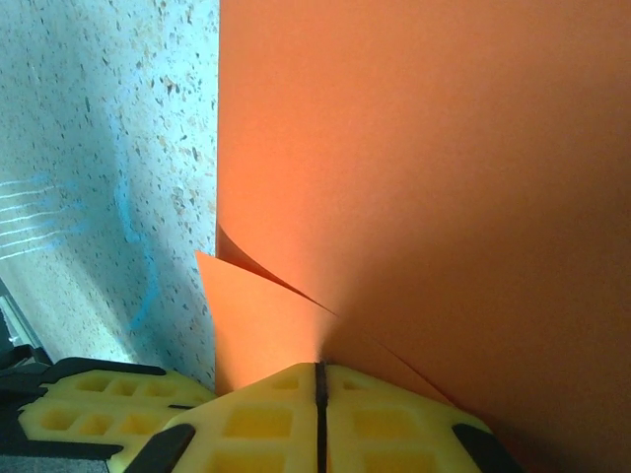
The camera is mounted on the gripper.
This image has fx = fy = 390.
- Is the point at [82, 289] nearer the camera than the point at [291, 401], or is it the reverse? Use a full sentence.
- Weighing the point at [82, 289] against the point at [291, 401] for camera distance, the nearer is the point at [291, 401].
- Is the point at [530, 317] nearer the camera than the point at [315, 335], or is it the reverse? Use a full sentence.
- Weighing the point at [530, 317] against the point at [315, 335] for camera distance, the nearer is the point at [530, 317].
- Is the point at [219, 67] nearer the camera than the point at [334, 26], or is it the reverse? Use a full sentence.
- Weighing the point at [219, 67] against the point at [334, 26] for camera distance, the nearer is the point at [334, 26].
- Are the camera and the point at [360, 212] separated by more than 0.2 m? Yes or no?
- no
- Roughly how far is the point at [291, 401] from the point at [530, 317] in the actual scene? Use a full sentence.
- The 3D distance between the point at [291, 401] and the point at [530, 317] comes to 0.043 m.
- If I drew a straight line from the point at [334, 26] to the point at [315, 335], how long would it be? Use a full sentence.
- From the point at [334, 26] to the point at [315, 335] it is 0.065 m.
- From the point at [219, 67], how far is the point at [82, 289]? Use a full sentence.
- The point at [219, 67] and the point at [82, 289] are 0.196 m apart.
